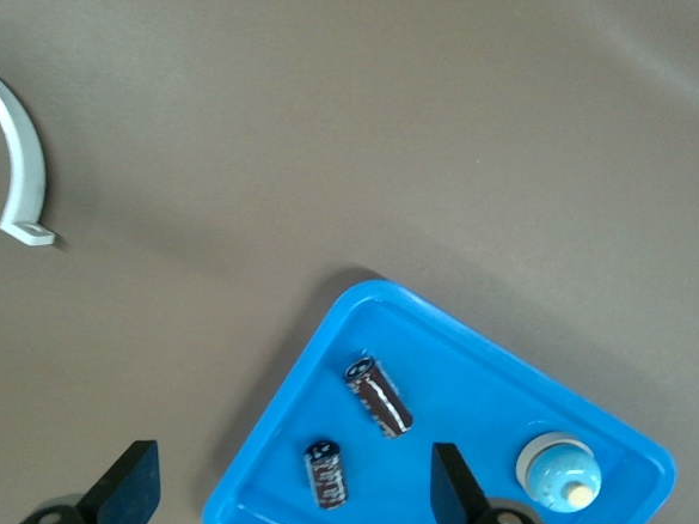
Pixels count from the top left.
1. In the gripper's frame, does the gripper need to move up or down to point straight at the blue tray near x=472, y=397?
Down.
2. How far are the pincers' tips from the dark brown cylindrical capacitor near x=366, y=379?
Around 19.1 centimeters.
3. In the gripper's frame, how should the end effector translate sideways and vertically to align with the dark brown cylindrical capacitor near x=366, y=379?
Right 4.2 centimeters / down 2.0 centimeters.
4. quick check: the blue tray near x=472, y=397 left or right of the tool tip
Right.
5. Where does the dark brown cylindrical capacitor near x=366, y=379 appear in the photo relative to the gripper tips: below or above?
Above.
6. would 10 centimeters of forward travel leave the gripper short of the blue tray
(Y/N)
Y.
